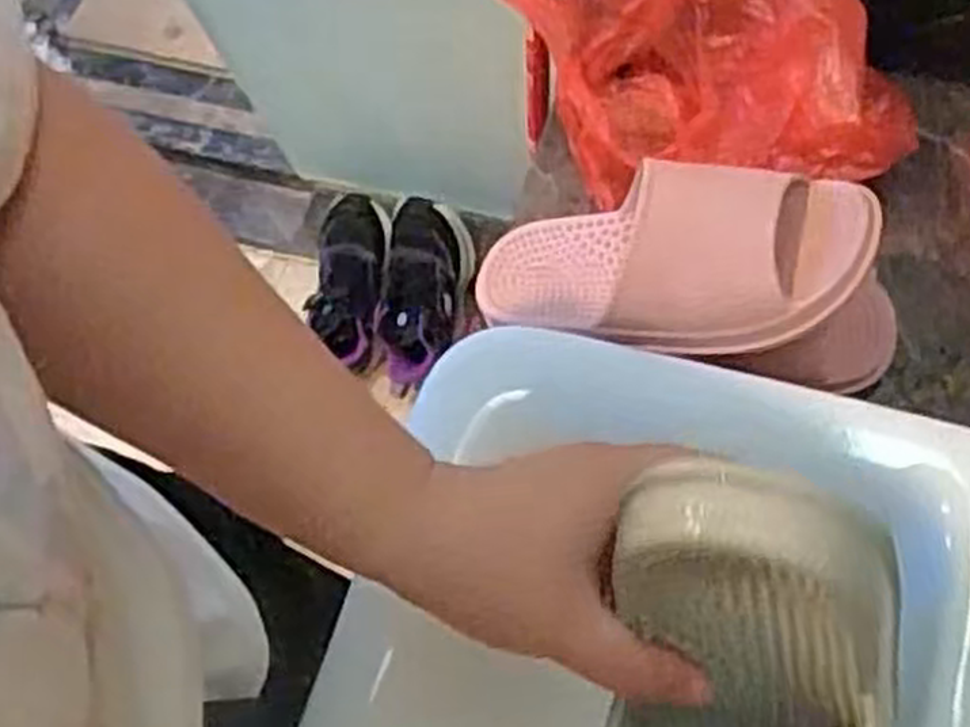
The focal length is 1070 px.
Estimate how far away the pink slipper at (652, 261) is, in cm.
62.8
